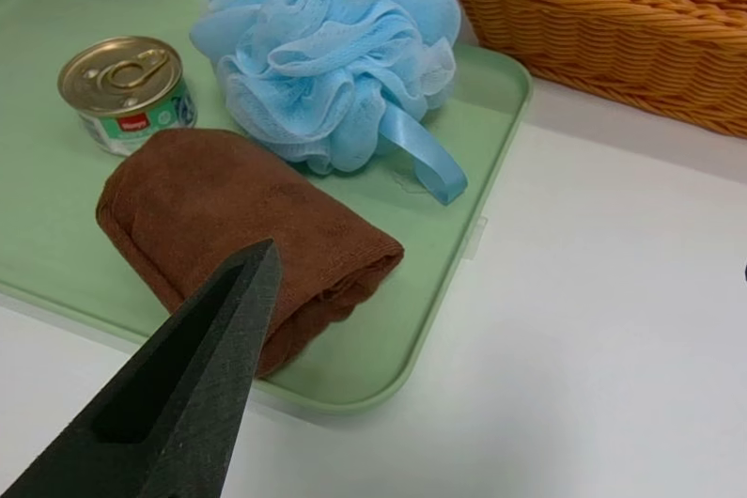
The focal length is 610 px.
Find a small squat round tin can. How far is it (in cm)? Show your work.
Location: (121, 84)
Endpoints: (79, 114), (182, 67)
Size in pixels = √((182 - 79)² + (114 - 67)²) = 113 px
Actual size ≈ 5.9 cm
Depth = focal length × actual size / size in pixels = 610 × 5.9 / 113 = 31.8 cm
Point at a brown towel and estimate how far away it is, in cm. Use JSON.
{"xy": [205, 196], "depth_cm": 26.7}
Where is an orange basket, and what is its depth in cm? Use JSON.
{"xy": [743, 37], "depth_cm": 30.6}
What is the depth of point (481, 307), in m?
0.31
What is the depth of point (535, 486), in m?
0.26
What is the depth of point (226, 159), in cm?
28.1
